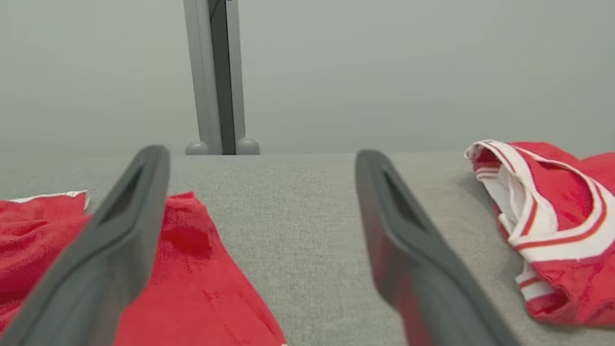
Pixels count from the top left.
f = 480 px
Question: What depth does the camera see pixel x=175, y=229 at?
Answer: 0.280 metres.

Question: So how far away from us is pixel x=318, y=228 in this picture?
Answer: 0.345 metres.

Question: Please verify whether the lens is less than 0.3 metres from pixel x=431, y=39.
Answer: No.

